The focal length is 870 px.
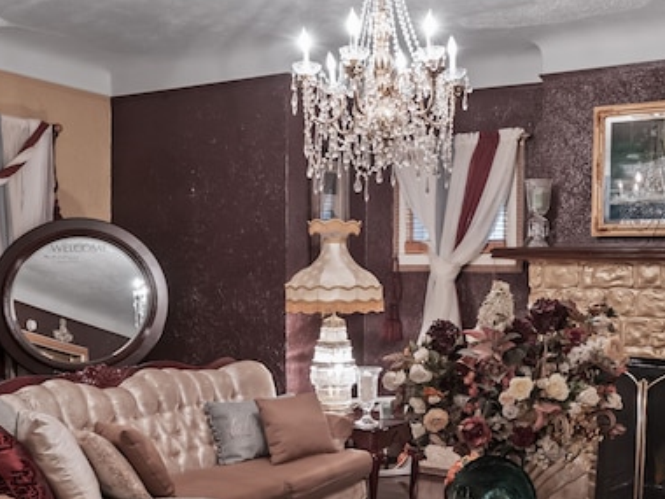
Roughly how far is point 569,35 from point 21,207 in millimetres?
3618

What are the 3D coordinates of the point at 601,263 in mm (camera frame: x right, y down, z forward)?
(1590, 81, 5019)

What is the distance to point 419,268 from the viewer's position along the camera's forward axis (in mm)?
6301

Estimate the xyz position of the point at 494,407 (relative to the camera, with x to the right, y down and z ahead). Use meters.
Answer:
(0.51, 0.50, 2.69)

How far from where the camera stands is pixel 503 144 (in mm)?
5875

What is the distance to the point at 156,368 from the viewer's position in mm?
4529

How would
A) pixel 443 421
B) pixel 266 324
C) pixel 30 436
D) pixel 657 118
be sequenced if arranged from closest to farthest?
1. pixel 443 421
2. pixel 30 436
3. pixel 657 118
4. pixel 266 324

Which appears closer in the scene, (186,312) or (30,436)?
(30,436)

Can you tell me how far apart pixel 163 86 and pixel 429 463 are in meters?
3.26

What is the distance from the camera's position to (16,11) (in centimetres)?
520

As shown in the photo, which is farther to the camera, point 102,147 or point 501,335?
point 102,147

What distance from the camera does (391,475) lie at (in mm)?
5930

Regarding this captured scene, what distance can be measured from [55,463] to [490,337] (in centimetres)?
172

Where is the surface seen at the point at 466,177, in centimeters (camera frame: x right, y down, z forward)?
(93, -50, 601)

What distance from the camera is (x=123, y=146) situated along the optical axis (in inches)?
261

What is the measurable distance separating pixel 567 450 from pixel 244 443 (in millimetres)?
2115

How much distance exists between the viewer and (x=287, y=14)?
5.04 m

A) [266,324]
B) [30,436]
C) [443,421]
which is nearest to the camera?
[443,421]

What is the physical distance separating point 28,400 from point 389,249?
3218 mm

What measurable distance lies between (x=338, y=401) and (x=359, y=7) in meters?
2.24

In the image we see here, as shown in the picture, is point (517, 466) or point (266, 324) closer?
point (517, 466)

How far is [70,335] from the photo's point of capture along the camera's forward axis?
545 cm

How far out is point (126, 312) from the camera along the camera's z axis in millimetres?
5610
